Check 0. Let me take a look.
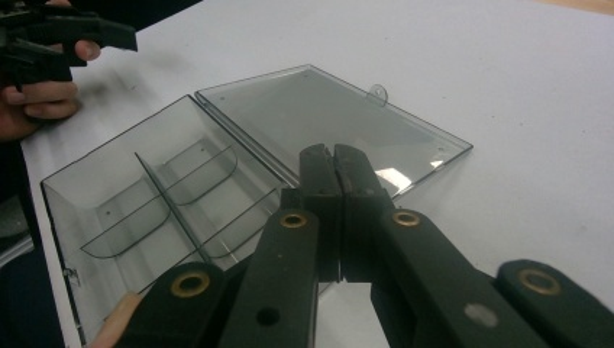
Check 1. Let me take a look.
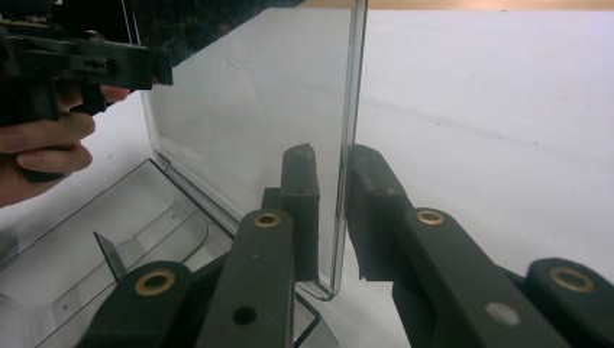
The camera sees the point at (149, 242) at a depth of 22.7 centimeters.
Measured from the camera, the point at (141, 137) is 35.5 centimeters away.
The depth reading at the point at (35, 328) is 20.3 centimeters.
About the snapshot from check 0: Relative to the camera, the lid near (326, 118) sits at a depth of 27.2 centimeters.
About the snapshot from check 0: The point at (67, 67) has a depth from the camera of 25.0 centimeters.
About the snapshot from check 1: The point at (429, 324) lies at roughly 6.2 centimeters from the camera.
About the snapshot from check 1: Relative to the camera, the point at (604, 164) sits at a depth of 16.8 centimeters.
